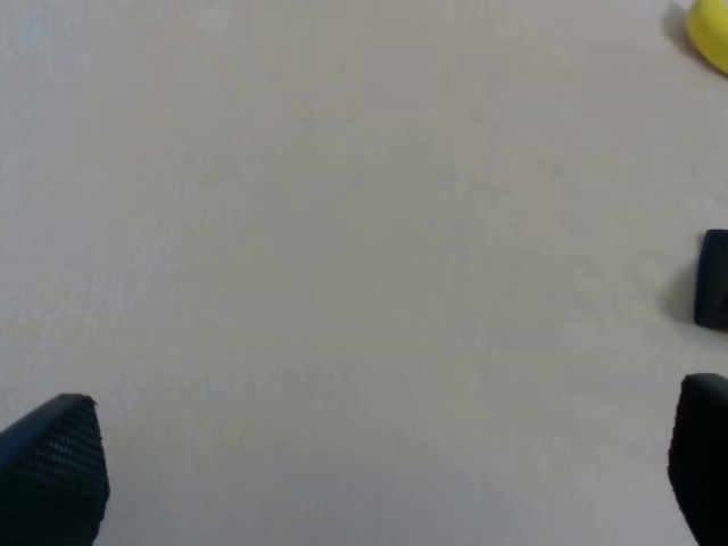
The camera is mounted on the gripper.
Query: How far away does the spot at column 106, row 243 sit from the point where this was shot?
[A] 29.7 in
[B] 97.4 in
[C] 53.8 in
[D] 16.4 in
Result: [D] 16.4 in
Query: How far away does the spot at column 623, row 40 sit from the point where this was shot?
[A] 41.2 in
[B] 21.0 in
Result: [B] 21.0 in
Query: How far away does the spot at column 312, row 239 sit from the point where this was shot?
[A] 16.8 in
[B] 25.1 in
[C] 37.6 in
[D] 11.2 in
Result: [A] 16.8 in
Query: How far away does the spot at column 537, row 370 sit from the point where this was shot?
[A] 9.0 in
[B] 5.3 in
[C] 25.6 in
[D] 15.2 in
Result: [D] 15.2 in
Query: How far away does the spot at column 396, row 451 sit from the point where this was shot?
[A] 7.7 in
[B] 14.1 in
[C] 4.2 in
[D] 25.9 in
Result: [B] 14.1 in
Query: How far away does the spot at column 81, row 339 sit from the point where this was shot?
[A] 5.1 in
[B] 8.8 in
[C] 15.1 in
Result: [C] 15.1 in
